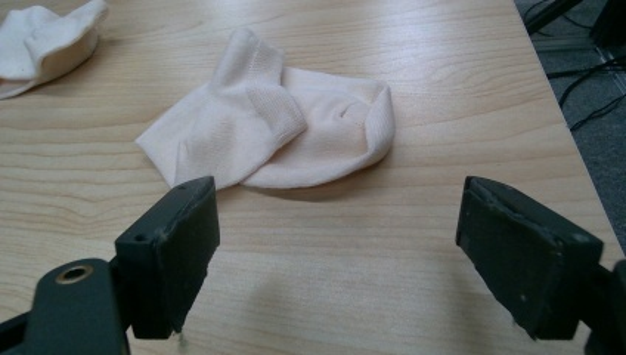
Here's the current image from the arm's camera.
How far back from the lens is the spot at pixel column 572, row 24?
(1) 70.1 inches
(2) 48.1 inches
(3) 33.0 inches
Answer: (2) 48.1 inches
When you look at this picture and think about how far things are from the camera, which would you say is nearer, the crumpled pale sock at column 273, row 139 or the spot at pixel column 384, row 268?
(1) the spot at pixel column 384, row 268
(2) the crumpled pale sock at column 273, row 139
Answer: (1) the spot at pixel column 384, row 268
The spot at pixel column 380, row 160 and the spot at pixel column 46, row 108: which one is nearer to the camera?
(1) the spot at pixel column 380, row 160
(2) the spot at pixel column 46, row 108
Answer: (1) the spot at pixel column 380, row 160
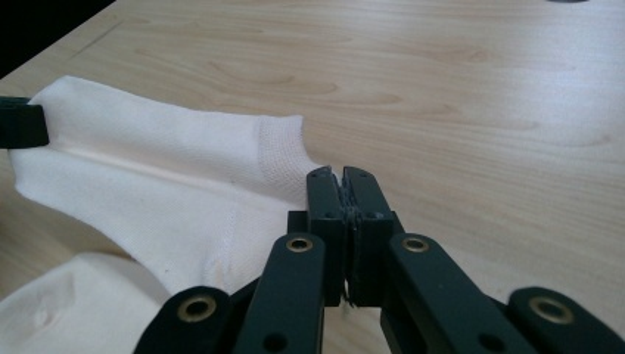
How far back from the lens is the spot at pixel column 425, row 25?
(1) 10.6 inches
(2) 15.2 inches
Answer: (1) 10.6 inches
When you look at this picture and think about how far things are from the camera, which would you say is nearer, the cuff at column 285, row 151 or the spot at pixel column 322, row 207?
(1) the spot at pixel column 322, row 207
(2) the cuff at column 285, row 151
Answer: (1) the spot at pixel column 322, row 207
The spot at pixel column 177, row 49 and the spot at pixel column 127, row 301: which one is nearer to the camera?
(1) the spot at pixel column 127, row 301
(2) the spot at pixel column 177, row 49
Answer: (1) the spot at pixel column 127, row 301
